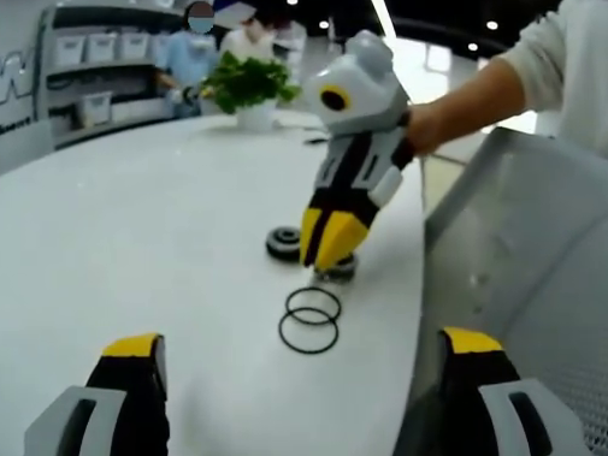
**I want the one farther from the camera, the spot at (119, 205) or the spot at (243, 388).
(1) the spot at (243, 388)
(2) the spot at (119, 205)**
2

**Estimate depth: the spot at (175, 238).
(1) 504 mm
(2) 257 mm
(3) 131 mm
(4) 67 mm**
2

**Tell me which of the spot at (337, 170) and the spot at (116, 75) sits nearer to the lens.
(1) the spot at (116, 75)
(2) the spot at (337, 170)**
2

